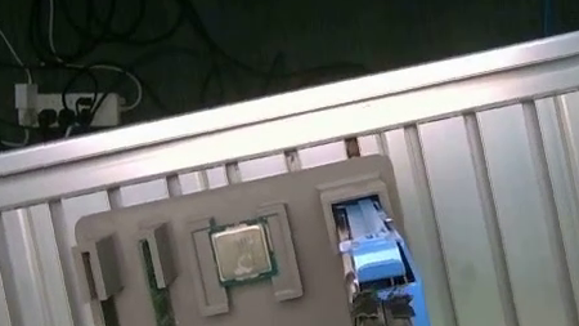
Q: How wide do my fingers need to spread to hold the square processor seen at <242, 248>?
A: Approximately 3.4 cm
